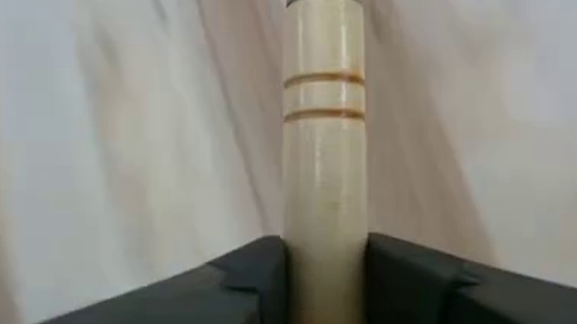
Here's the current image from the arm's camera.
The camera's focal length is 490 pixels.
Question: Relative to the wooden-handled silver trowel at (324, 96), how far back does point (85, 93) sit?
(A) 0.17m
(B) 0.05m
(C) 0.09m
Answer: C

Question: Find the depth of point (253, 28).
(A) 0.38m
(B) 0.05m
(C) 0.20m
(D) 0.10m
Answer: C

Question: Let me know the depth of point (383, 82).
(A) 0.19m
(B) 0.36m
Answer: A

